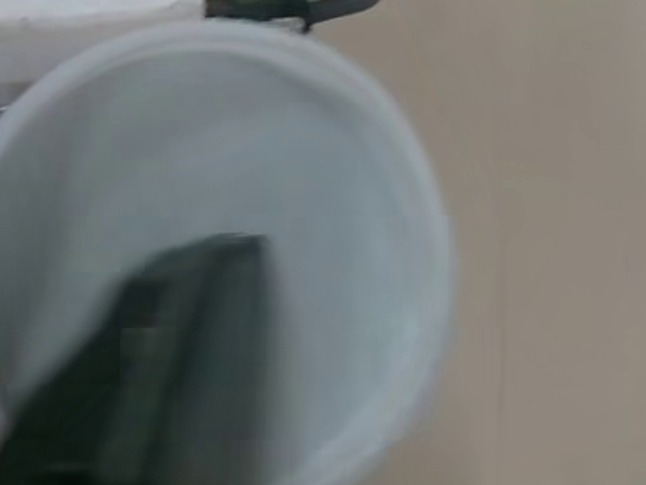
* **the surface at (325,357) depth estimate:** 4.1 inches.
* **the surface at (168,343) depth:** 2.7 inches.
* **camera-to-surface at (20,233) distance:** 3.6 inches.
* **the surface at (4,27) camera range:** 5.6 inches.
* **the surface at (281,256) depth (from camera):** 4.1 inches.
